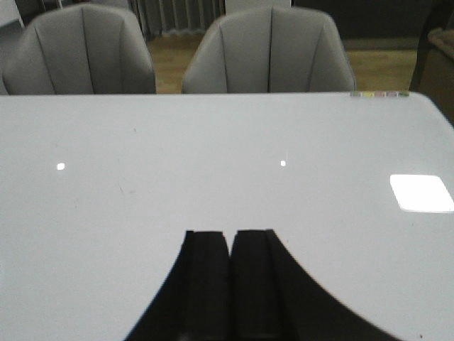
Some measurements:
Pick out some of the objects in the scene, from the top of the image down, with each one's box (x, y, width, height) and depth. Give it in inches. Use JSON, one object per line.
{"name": "gray upholstered chair", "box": [3, 4, 152, 90], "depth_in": 48.3}
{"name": "gray upholstered chair", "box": [182, 6, 173, 87], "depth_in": 41.6}
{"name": "small multicolored strip", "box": [350, 91, 60, 7], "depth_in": 34.3}

